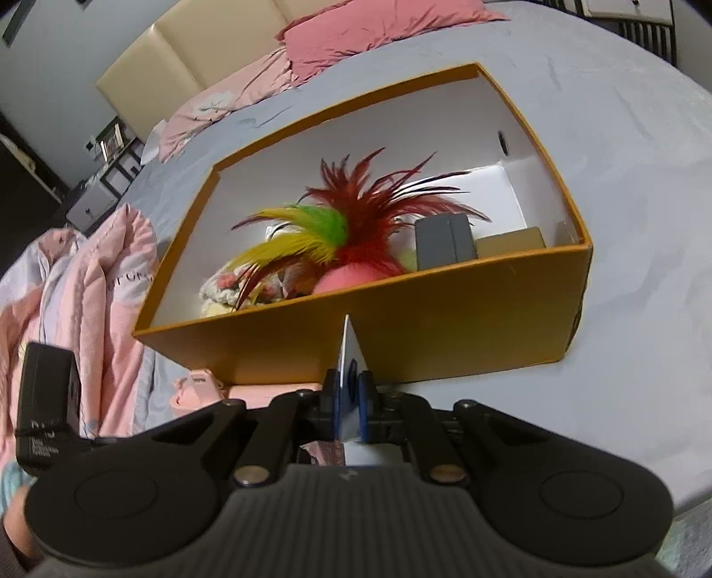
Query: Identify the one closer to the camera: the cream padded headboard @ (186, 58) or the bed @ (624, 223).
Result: The bed
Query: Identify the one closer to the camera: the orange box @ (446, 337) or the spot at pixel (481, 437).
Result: The spot at pixel (481, 437)
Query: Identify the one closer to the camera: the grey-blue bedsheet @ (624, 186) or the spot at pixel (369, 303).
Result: The spot at pixel (369, 303)
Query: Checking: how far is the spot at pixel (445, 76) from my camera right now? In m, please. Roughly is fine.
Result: About 0.23 meters
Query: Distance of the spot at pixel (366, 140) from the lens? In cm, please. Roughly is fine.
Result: About 30 centimeters
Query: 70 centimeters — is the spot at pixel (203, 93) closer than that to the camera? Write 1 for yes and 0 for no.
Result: 0
